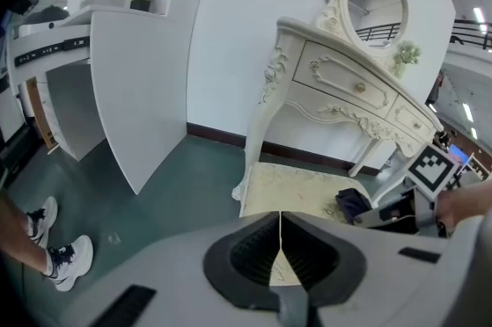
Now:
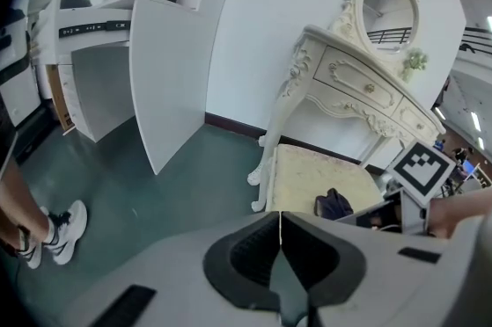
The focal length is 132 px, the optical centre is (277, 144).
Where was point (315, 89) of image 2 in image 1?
[295, 92]
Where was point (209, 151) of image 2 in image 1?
[192, 165]
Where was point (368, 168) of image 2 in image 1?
[362, 171]
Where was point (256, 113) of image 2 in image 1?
[240, 121]
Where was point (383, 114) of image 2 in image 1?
[376, 116]
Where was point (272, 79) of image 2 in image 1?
[254, 83]
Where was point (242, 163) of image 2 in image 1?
[228, 174]
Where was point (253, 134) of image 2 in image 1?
[238, 143]
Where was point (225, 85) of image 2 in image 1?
[205, 93]
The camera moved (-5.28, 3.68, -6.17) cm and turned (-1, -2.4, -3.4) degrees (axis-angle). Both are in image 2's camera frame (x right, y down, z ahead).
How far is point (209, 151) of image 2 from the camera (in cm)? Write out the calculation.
Same point in image 1: (192, 165)
Lens distortion: too large to triangulate
Estimated depth ≈ 80.7 cm
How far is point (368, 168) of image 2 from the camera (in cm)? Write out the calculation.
Same point in image 1: (362, 171)
Lens distortion: too large to triangulate
Estimated depth ≈ 124.1 cm
